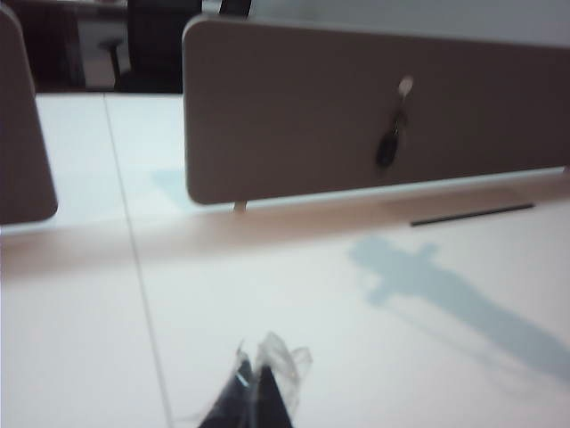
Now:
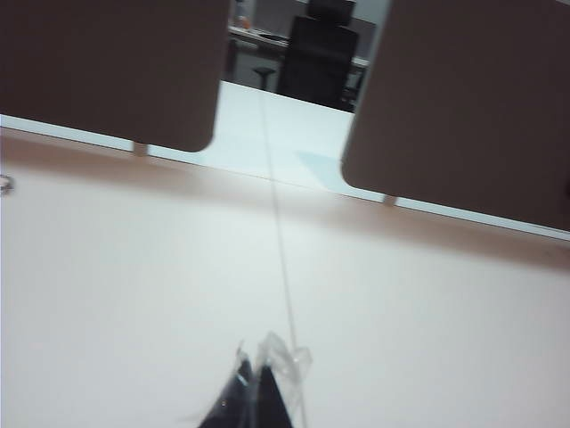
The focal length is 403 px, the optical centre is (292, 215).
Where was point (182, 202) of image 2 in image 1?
[42, 282]
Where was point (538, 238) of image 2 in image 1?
[366, 199]
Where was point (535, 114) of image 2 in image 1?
[334, 111]
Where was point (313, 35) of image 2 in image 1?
out of view
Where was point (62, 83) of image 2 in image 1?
out of view
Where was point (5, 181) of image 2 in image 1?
out of view
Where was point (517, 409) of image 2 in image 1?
[330, 376]
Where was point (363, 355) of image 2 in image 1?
[217, 378]
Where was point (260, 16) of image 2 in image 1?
out of view
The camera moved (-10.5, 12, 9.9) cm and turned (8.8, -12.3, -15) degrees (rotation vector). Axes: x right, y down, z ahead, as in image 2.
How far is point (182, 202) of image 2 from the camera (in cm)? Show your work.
Match in image 1: (42, 282)
Lens distortion: small
Corrected for the turn = (42, 282) rotated by (-8.8, 12.3, 15) degrees = (129, 285)
Parallax in y = 285 - 202 = 83 px
Pixels from centre = 285 - 215 = 70 px
Depth = (focal length * move down - pixels from centre * move ahead) / parallax = (403 * 12 - 70 * 9.9) / 83 = (4836 - 693) / 83 = 4143 / 83 = 49.9 cm
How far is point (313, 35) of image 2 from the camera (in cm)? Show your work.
Match in image 1: out of view, so can't triangulate
Depth ≈ 268.4 cm
